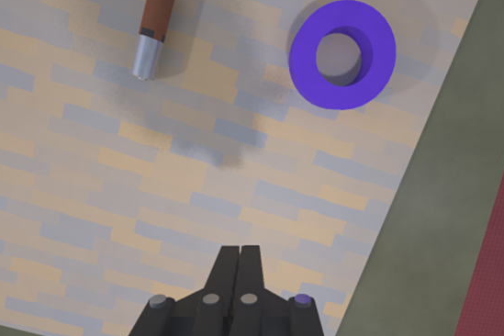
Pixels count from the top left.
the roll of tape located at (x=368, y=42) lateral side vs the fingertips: right
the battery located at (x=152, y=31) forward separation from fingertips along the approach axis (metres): 0.072
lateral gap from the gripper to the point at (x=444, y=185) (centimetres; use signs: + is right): 13.3
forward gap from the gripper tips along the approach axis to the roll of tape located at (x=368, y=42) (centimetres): 7.5
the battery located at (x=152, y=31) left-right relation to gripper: left
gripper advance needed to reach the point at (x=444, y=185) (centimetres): 9.4
